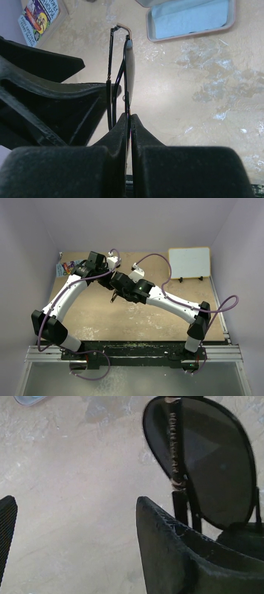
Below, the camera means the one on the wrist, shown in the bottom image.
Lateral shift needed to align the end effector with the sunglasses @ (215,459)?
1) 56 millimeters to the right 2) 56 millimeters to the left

1) 56 millimeters to the right

